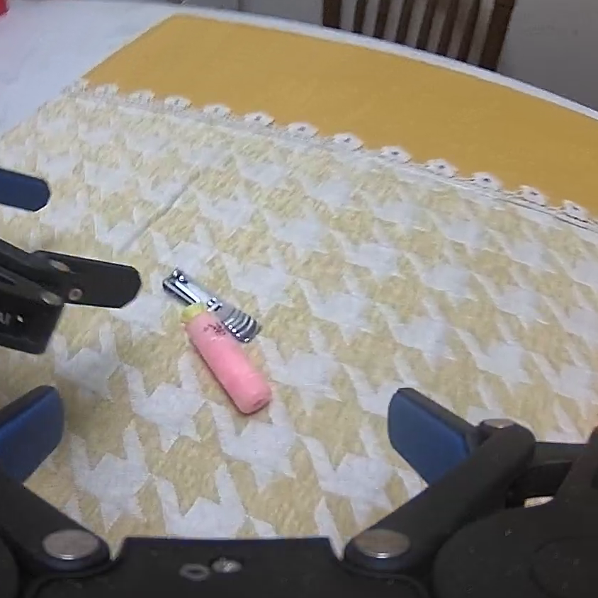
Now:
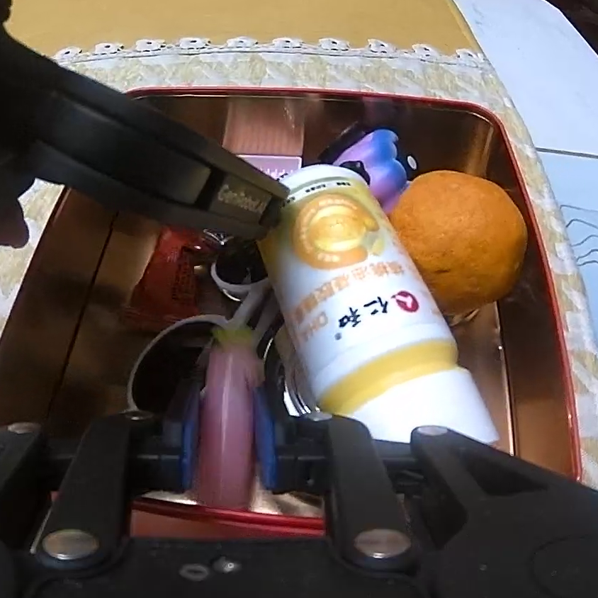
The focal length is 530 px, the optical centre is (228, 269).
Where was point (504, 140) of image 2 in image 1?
out of view
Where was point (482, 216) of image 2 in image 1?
out of view
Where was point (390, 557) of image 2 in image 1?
on the gripper
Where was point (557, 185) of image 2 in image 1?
out of view
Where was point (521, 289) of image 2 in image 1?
out of view
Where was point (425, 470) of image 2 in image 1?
on the gripper
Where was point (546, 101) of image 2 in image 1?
out of view
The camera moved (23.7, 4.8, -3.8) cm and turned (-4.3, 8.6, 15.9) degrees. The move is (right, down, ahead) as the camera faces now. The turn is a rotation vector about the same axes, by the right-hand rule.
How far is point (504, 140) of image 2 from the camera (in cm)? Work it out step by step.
Match in image 1: out of view, so can't triangulate
Depth ≈ 20.0 cm
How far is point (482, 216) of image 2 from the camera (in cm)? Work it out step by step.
Match in image 1: out of view, so can't triangulate
Depth ≈ 16.2 cm
